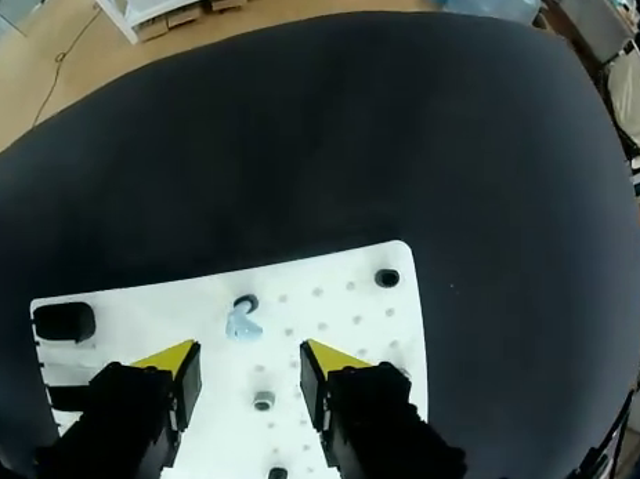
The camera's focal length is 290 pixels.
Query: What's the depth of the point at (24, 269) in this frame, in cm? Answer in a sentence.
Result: The point at (24, 269) appears at a camera distance of 16.0 centimeters.
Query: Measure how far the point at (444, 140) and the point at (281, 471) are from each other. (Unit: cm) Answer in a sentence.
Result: Measured in 3D, the distance from the point at (444, 140) to the point at (281, 471) is 24.3 centimeters.
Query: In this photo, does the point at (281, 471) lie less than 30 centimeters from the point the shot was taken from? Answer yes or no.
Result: Yes
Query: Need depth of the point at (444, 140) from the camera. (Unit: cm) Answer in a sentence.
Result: From the lens, the point at (444, 140) is about 18.2 centimeters away.
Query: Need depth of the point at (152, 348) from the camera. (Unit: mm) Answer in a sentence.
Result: In camera coordinates, the point at (152, 348) has a depth of 154 millimeters.
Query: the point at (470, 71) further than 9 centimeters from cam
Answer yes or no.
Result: Yes
